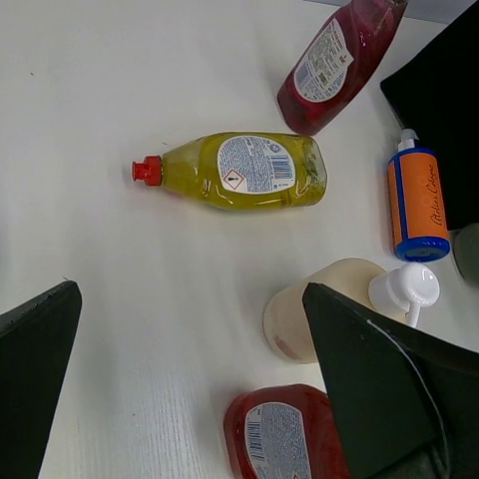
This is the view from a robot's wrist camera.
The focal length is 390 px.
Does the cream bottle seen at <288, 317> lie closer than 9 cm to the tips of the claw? No.
